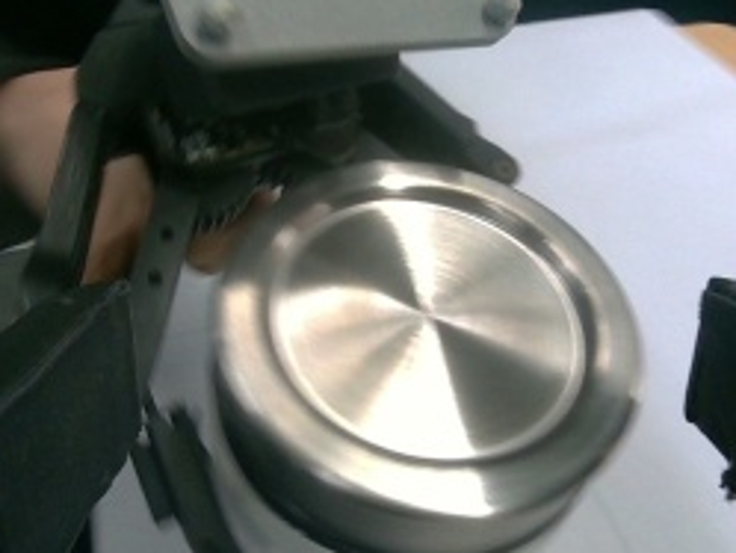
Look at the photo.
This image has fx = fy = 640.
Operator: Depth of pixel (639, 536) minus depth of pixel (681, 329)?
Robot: I'd say -0.074 meters.
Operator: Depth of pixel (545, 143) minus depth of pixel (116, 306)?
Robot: I'd say 0.353 meters.
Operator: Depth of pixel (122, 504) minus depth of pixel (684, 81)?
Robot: I'd say -0.245 meters.
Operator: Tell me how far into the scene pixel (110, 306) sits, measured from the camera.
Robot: Estimated at 0.081 meters.
